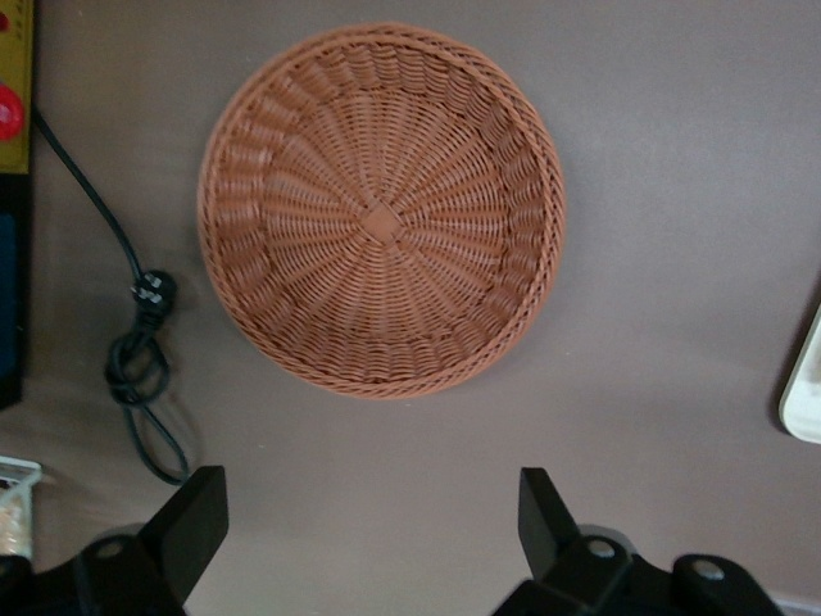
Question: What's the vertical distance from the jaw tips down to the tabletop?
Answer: 12.1 inches

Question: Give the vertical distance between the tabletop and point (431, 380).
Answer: 2.2 inches

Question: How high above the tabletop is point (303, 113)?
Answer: 0.7 inches

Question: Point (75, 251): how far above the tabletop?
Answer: 0.0 inches

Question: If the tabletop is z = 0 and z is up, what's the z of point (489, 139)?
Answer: 0.8 inches

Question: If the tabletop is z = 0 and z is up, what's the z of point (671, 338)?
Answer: 0.0 inches

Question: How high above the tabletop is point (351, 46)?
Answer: 2.0 inches

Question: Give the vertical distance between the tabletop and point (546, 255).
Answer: 2.2 inches

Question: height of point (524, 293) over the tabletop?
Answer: 2.0 inches

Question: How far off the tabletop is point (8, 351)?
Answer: 1.4 inches

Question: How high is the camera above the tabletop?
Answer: 17.8 inches

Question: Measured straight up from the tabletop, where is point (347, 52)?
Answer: 1.9 inches

